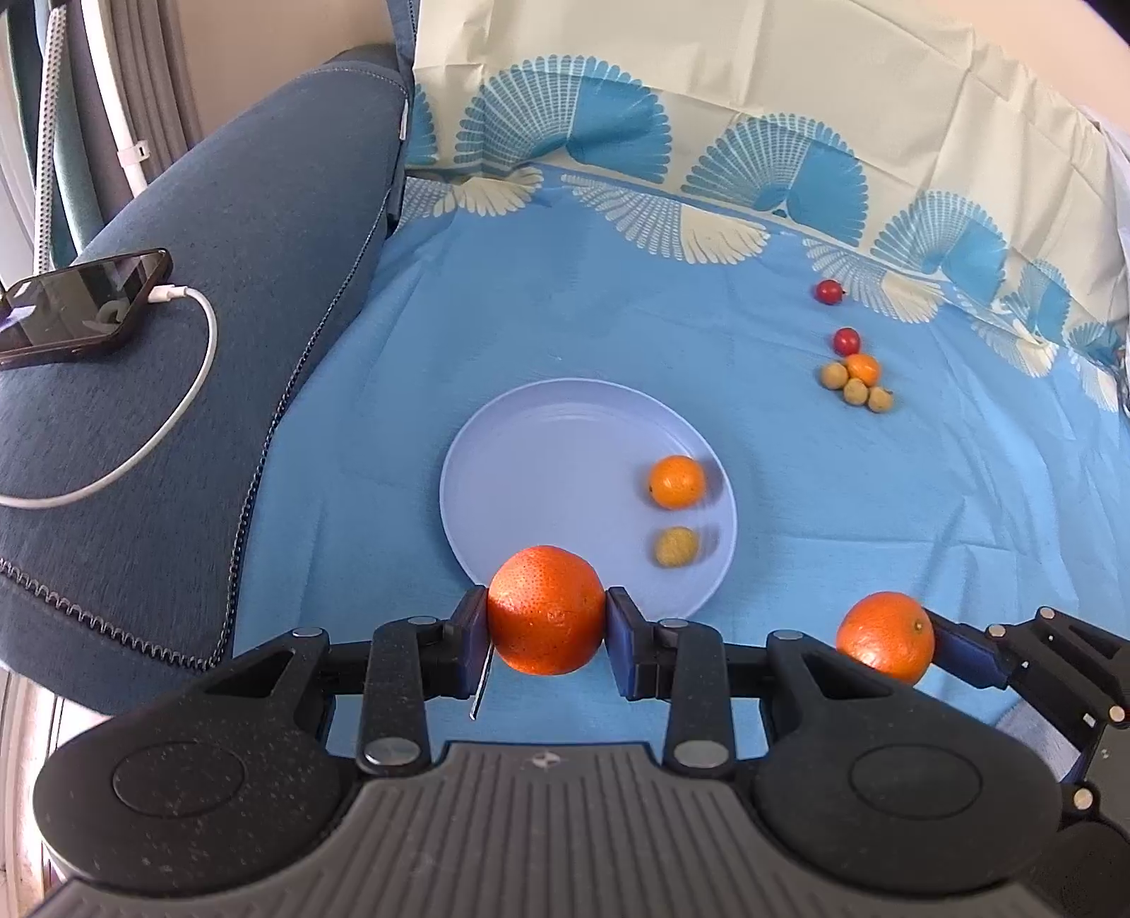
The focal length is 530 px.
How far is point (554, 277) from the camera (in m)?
0.474
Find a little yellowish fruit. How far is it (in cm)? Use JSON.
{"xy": [676, 546], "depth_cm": 32.1}
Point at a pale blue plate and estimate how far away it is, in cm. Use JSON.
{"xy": [537, 467], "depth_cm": 35.3}
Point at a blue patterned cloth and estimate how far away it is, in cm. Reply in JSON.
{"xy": [566, 311], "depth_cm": 45.2}
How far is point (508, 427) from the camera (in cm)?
36.0
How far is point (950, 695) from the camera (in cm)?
28.5
